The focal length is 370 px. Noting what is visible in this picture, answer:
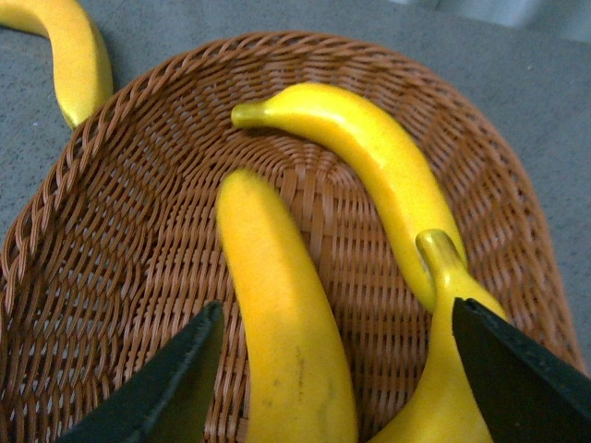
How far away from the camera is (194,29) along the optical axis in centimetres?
34.9

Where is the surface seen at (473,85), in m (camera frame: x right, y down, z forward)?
(0.169, -0.134, 0.348)

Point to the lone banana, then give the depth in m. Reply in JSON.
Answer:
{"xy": [78, 55], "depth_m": 0.263}

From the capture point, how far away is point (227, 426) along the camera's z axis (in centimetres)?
18.0

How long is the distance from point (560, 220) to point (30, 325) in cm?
33.9

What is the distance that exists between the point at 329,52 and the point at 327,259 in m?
0.140

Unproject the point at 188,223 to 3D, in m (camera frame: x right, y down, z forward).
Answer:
(-0.068, -0.001, 0.232)

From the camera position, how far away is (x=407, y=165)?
0.223 m

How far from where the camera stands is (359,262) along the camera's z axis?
0.232 metres

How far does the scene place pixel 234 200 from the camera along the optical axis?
0.171m

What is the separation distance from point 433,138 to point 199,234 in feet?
0.549

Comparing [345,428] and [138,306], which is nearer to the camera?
[345,428]

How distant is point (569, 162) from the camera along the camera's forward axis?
1.011 ft

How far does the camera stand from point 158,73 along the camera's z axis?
0.725ft

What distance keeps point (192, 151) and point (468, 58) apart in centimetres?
29.7

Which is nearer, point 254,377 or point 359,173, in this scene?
point 254,377

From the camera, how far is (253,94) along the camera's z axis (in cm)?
26.2

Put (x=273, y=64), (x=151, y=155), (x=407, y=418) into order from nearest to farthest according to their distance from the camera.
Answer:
(x=407, y=418) → (x=151, y=155) → (x=273, y=64)
